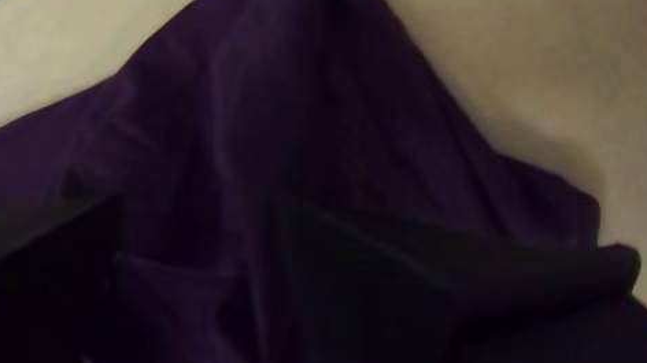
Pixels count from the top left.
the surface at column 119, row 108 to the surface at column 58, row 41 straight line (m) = 0.065
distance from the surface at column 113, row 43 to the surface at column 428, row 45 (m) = 0.131
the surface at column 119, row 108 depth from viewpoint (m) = 0.162
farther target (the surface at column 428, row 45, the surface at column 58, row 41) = surface at column 58, row 41
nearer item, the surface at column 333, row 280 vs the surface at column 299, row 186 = surface at column 333, row 280
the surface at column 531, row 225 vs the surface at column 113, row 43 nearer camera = surface at column 531, row 225
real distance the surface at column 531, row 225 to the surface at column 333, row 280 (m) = 0.094
